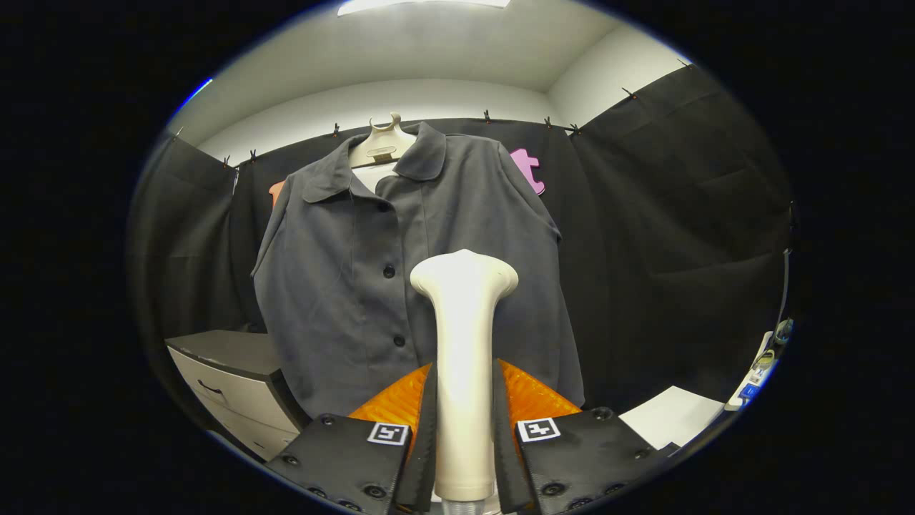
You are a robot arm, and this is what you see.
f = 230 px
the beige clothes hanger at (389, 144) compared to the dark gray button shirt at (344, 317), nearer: the dark gray button shirt
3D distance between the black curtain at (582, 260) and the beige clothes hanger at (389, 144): 0.977 m
